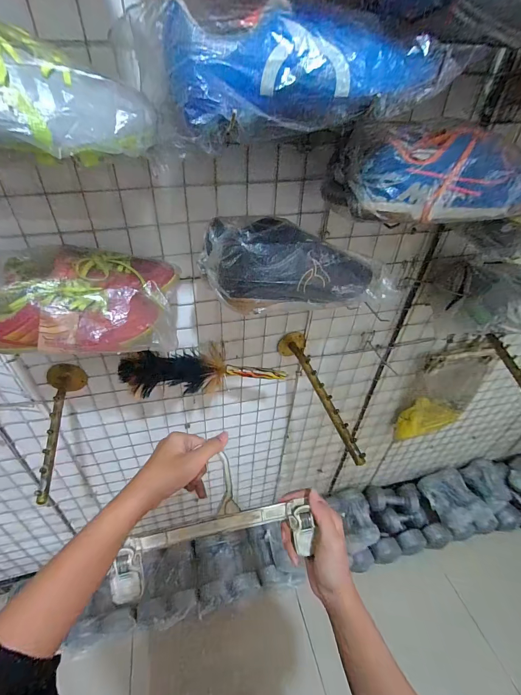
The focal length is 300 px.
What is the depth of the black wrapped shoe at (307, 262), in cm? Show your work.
Edge pixels: (205, 278), (382, 268)
True span parallel to the image plane ≈ 24.8 cm
Span in the image = √((382 − 205)² + (278 − 268)²) = 177 px
Distance = focal length × true span ÷ span in the image = 300 × 24.8 ÷ 177 = 42.0 cm
